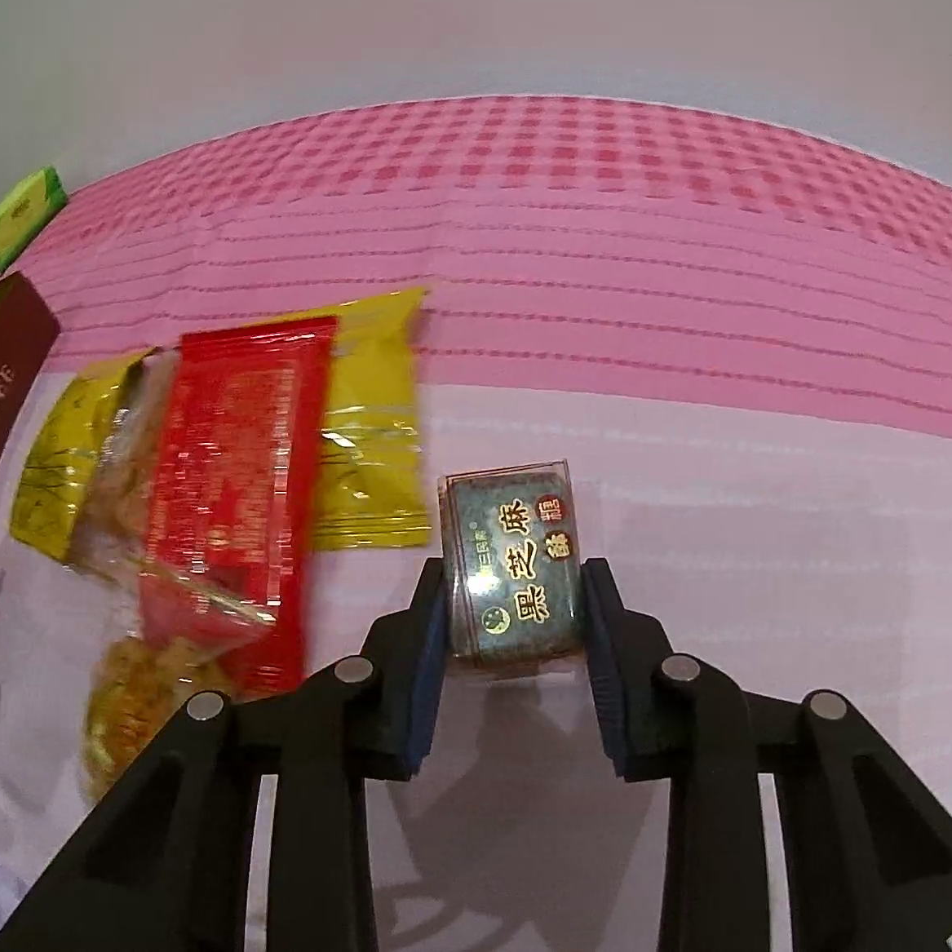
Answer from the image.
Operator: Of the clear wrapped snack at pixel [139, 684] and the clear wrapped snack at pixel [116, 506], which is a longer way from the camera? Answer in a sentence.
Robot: Of the two, the clear wrapped snack at pixel [139, 684] and the clear wrapped snack at pixel [116, 506], the farther is the clear wrapped snack at pixel [116, 506].
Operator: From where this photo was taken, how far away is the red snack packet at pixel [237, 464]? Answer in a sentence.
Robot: From where the picture was taken, the red snack packet at pixel [237, 464] is about 12.5 centimetres away.
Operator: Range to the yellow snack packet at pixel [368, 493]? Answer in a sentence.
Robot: The depth of the yellow snack packet at pixel [368, 493] is 13.7 centimetres.
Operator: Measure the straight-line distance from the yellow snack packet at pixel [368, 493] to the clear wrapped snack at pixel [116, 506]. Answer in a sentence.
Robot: As the crow flies, the yellow snack packet at pixel [368, 493] to the clear wrapped snack at pixel [116, 506] is 9.2 centimetres.
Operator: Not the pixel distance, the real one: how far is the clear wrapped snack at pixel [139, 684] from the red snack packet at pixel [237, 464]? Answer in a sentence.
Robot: Between the clear wrapped snack at pixel [139, 684] and the red snack packet at pixel [237, 464], the distance is 6.8 centimetres.
